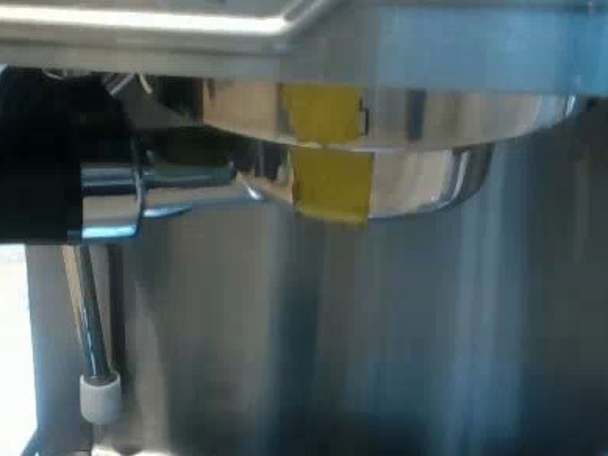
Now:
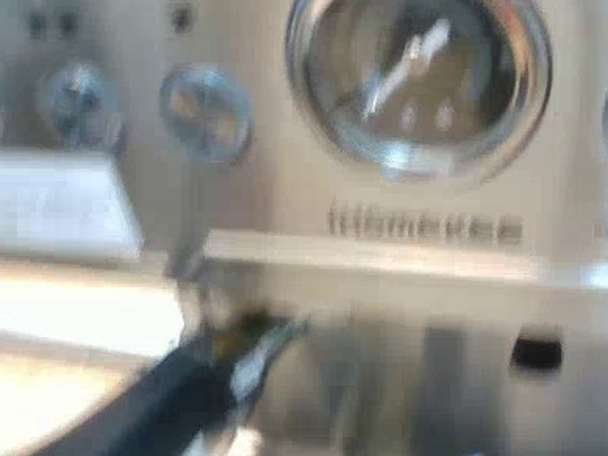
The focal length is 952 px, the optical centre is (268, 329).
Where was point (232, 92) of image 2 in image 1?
out of view
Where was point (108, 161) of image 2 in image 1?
out of view
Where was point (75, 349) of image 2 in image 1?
out of view
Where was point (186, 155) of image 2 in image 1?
out of view
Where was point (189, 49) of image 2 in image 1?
out of view
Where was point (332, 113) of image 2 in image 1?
out of view
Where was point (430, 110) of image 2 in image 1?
out of view
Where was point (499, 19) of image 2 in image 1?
out of view
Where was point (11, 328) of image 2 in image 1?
out of view
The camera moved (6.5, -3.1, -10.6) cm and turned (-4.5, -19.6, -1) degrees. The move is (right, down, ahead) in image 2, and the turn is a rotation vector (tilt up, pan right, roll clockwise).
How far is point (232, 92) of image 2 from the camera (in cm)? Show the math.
Same point in image 1: out of view, so can't triangulate
Estimated depth ≈ 18.6 cm
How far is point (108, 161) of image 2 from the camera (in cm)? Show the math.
Same point in image 1: out of view, so can't triangulate
Estimated depth ≈ 21.1 cm
